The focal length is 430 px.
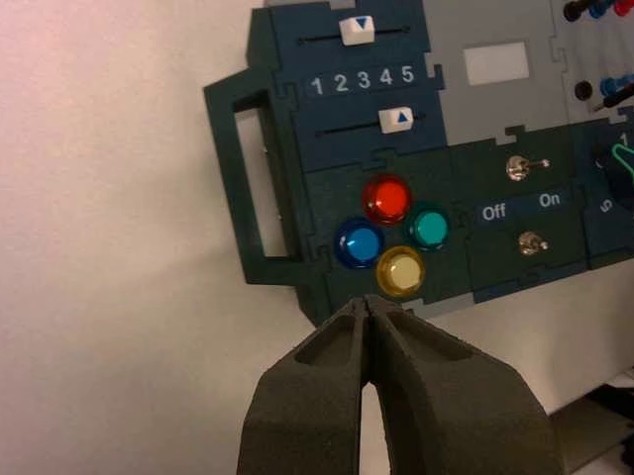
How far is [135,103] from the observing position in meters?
0.319

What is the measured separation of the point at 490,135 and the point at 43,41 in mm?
315

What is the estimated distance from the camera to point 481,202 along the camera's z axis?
0.286m

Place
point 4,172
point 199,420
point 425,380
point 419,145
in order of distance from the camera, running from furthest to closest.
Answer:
1. point 199,420
2. point 4,172
3. point 419,145
4. point 425,380

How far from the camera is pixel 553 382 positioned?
40.8 cm

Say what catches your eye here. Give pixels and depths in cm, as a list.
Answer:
- yellow button (400,272): 26.6 cm
- blue button (359,243): 26.0 cm

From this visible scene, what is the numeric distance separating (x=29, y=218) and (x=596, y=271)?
1.616 ft

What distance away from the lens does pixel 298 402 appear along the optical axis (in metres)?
0.074

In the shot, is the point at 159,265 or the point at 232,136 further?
the point at 159,265

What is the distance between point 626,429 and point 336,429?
662 mm

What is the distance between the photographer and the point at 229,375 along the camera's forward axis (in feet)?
1.122

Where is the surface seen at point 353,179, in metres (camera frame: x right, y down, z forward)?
(0.023, -0.036, 0.266)

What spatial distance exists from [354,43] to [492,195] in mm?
135

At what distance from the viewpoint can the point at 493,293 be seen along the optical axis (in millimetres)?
292

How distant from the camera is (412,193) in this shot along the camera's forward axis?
27.5cm

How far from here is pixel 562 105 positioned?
0.297 meters

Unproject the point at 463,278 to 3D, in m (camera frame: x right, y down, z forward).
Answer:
(0.099, 0.028, 0.285)

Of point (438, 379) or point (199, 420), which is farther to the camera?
point (199, 420)
